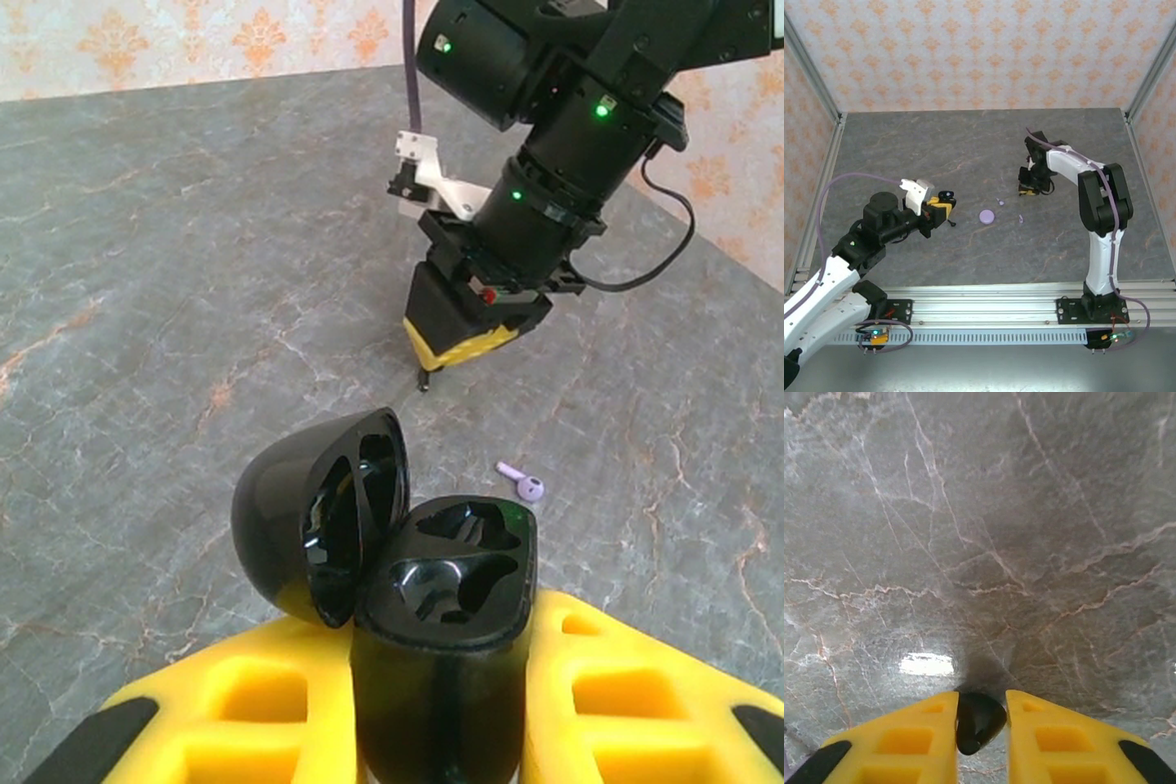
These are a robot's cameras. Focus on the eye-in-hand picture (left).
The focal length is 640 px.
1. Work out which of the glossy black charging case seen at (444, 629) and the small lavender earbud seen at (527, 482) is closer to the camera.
the glossy black charging case
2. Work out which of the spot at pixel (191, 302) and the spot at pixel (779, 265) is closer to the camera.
the spot at pixel (191, 302)
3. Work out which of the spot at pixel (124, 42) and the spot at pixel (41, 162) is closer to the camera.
the spot at pixel (41, 162)
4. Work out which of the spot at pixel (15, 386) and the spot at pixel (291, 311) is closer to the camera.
the spot at pixel (15, 386)
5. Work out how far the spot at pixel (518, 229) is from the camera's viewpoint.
roughly 34.7 centimetres
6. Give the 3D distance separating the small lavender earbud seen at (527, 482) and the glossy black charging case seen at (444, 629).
roughly 33.3 centimetres
